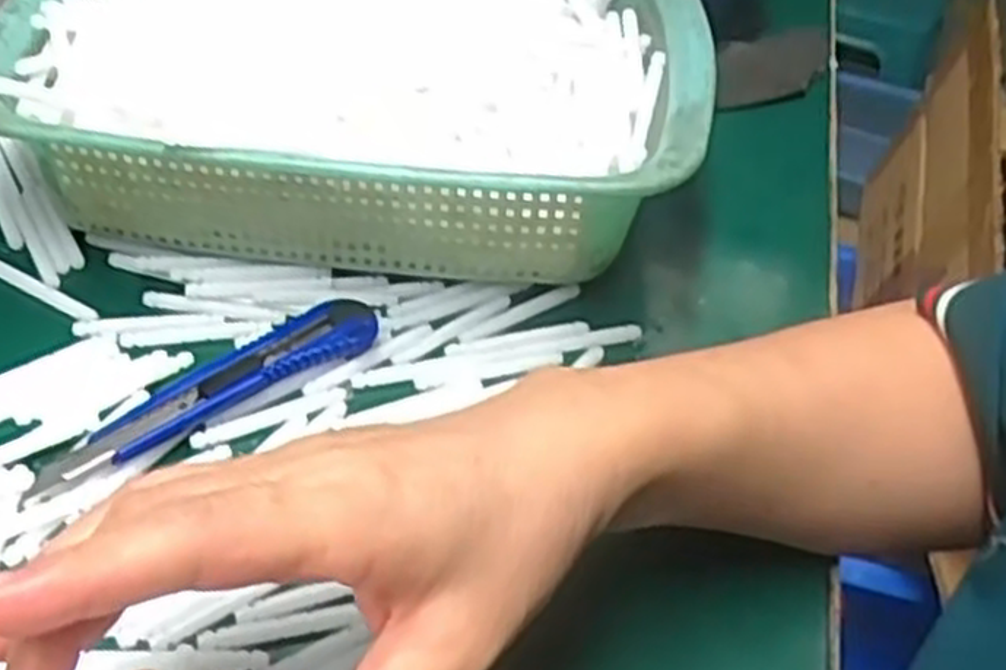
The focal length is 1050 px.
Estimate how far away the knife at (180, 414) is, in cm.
38.6
